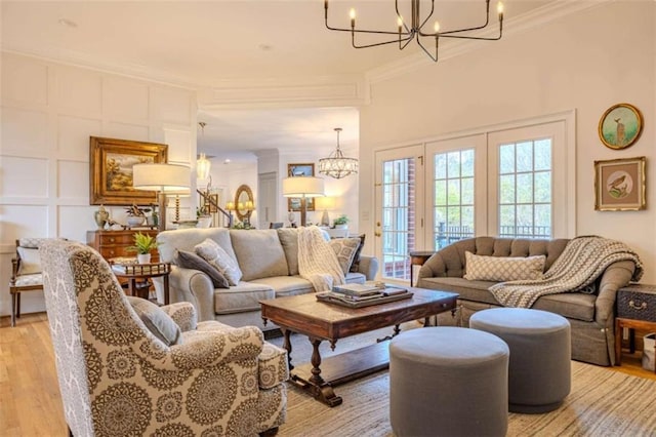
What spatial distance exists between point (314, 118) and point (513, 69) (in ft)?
10.9

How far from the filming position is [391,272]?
576 centimetres

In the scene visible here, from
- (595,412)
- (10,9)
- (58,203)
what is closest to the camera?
(595,412)

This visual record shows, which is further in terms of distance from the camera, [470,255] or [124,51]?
[124,51]

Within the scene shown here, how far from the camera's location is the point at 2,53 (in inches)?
182

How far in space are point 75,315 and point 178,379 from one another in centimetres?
48

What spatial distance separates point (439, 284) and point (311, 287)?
1.21m

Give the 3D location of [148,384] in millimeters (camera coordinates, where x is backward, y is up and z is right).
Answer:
(-1659, -653, -709)

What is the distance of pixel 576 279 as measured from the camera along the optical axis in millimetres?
3334

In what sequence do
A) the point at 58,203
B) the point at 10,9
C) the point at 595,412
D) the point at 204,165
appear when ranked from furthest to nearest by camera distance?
the point at 204,165
the point at 58,203
the point at 10,9
the point at 595,412

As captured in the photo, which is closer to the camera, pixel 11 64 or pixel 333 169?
pixel 11 64

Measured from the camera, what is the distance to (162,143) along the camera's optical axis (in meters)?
5.79

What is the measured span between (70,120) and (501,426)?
5.44m

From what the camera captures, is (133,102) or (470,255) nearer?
(470,255)

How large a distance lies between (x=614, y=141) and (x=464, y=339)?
110 inches

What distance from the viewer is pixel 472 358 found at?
1.87 meters

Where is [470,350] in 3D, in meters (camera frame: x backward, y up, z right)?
(-1.94, -0.61, 0.66)

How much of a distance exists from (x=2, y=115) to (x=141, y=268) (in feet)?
9.41

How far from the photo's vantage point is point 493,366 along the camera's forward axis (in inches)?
74.0

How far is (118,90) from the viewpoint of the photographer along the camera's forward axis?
5434 millimetres

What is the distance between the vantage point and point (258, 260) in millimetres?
4215

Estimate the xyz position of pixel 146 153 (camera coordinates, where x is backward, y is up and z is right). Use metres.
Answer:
(-5.60, 0.87, -2.42)

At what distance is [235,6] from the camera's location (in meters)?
4.02
